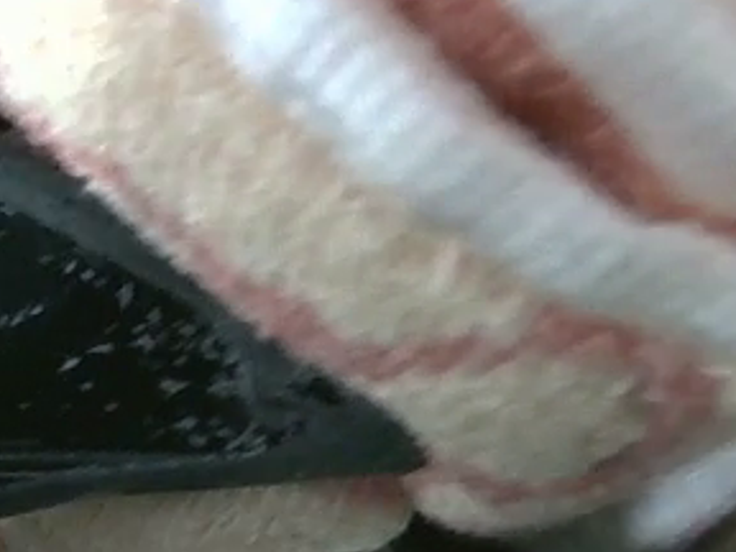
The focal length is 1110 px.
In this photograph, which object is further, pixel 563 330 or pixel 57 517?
pixel 57 517

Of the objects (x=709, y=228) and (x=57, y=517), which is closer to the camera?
(x=709, y=228)

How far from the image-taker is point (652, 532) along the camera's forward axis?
0.094m

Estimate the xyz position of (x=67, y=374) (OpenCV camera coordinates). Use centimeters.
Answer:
(-2.2, 0.7, 7.9)

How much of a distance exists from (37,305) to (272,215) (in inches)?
0.82

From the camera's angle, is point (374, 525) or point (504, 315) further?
point (374, 525)

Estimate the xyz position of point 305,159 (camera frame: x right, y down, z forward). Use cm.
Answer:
(-0.4, -0.7, 6.4)

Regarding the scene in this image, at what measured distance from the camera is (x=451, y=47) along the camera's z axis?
6.3cm

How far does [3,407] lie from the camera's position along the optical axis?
8.1 cm

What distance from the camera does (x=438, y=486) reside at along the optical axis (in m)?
0.085

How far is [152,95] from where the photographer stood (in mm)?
63

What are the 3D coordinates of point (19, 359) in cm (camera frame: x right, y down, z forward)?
(-2.6, 0.6, 7.8)

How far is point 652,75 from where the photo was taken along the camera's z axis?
2.43 inches

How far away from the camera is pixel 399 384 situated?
0.071m

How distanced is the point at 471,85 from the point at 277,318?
0.060ft

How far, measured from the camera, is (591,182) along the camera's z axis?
6.6 centimetres

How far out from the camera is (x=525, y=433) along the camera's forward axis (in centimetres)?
7.4
